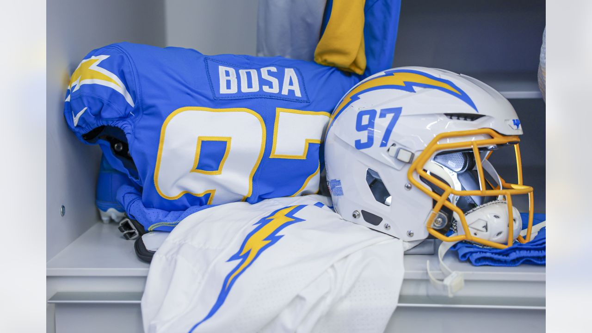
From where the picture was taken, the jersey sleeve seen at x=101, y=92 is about 107.4 centimetres away.
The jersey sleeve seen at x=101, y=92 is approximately 16.4 centimetres in width.
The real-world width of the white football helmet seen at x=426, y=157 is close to 28.1 centimetres.
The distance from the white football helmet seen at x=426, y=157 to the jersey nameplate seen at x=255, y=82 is 33.1 centimetres.
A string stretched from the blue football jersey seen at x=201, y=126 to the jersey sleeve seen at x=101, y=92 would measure 16.8 centimetres.
